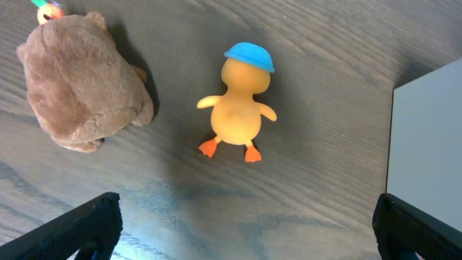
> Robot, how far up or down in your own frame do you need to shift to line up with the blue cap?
Up by 1.2 centimetres
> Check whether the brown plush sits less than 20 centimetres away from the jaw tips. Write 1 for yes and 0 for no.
1
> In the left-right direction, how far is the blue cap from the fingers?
Right by 0.3 centimetres
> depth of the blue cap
Around 25.8 centimetres
